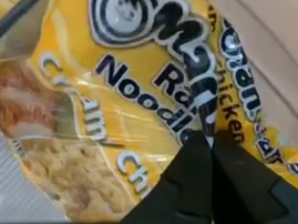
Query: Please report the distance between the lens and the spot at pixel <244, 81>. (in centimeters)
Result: 10.7 cm.
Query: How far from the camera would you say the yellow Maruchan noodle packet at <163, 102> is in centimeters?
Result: 11.8 cm.
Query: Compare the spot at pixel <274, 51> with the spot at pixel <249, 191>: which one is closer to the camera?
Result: The spot at pixel <249, 191>.
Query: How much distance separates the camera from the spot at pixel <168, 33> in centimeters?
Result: 10.5 cm.
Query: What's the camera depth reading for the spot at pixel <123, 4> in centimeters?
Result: 10.5 cm.
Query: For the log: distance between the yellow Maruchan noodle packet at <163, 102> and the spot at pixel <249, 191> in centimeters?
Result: 5.4 cm.
